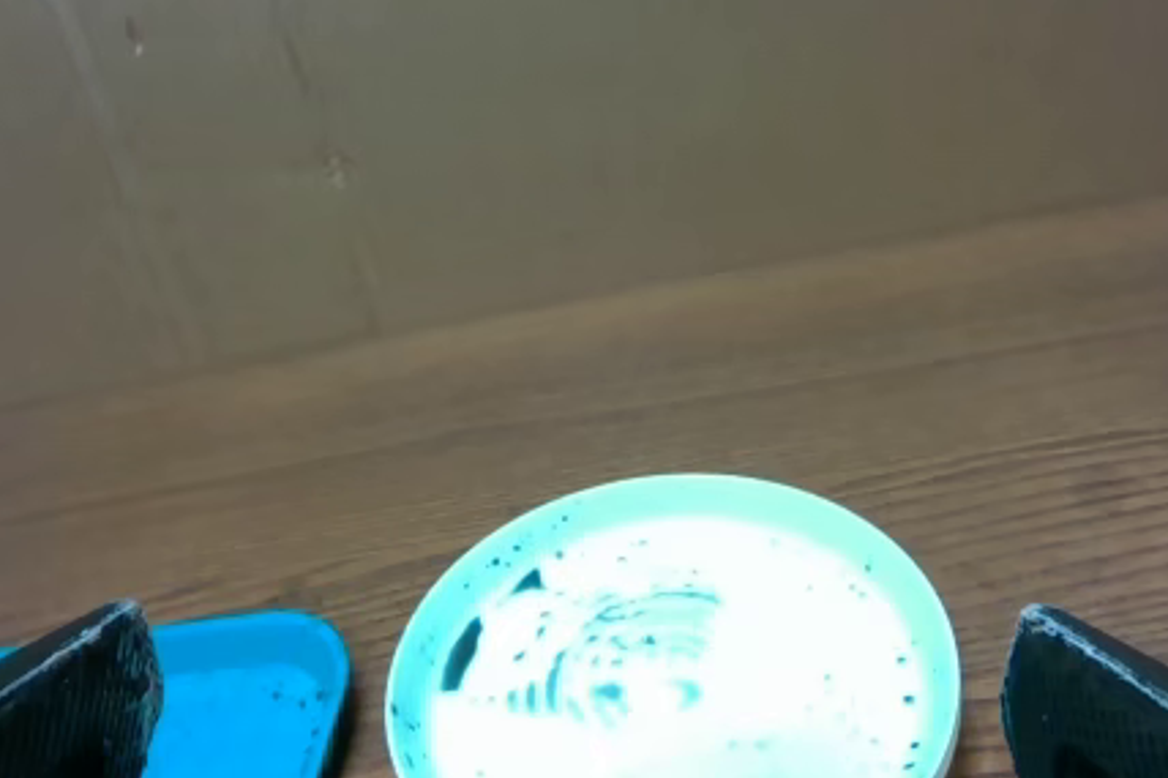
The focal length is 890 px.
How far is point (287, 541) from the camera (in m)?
0.443
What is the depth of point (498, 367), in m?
0.570
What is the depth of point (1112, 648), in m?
0.079
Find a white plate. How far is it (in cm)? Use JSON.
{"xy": [678, 659], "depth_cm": 31.2}
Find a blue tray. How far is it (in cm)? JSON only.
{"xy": [252, 667], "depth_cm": 36.2}
